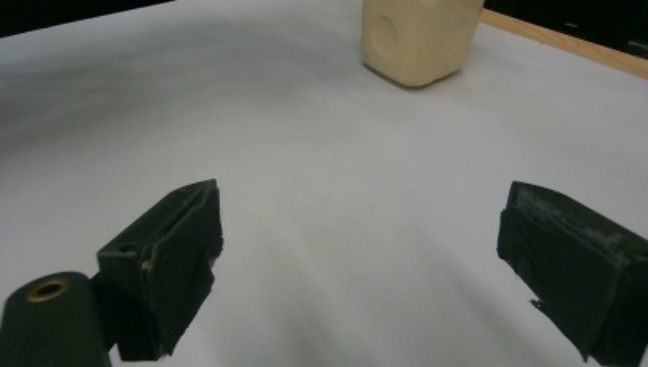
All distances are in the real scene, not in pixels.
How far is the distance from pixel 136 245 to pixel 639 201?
10.81 inches

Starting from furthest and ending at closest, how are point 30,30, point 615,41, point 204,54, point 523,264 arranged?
point 615,41 > point 30,30 > point 204,54 > point 523,264

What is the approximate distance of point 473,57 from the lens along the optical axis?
1.152 ft

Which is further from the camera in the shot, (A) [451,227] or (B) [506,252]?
(A) [451,227]

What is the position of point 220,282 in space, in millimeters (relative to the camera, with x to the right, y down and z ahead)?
(-54, 52, 181)

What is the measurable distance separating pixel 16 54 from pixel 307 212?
1.329 ft

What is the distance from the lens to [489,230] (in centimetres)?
20.0

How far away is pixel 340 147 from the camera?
25.5 cm

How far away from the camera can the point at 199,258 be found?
0.080m

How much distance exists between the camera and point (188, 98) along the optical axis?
0.307m

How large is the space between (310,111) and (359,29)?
17.9 centimetres

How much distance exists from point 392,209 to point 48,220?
0.215 meters

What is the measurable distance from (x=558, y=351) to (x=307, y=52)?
1.070 ft

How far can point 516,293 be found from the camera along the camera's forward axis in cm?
17.3

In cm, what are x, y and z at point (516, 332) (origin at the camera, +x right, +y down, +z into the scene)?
(8.9, 6.9, 15.9)

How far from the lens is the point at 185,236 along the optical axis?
7.4 centimetres

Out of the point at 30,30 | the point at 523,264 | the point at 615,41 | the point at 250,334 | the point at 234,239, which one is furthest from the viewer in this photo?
the point at 615,41

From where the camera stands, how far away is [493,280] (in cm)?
17.8

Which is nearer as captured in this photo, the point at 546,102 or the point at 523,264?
the point at 523,264

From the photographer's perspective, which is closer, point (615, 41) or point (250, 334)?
point (250, 334)

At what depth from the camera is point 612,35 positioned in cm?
139.3

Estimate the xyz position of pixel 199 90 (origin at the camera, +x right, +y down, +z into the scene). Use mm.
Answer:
(-115, -86, 317)

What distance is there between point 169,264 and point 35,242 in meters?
0.194
